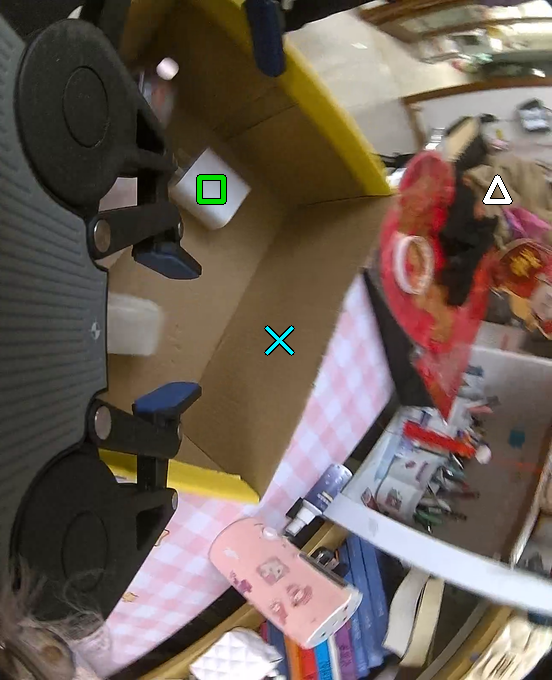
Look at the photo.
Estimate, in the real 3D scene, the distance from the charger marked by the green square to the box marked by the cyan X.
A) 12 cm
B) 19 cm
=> A
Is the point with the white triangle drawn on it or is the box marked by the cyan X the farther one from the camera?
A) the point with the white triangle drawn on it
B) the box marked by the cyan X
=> A
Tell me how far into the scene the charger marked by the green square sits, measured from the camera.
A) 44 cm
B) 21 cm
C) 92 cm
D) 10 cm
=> B
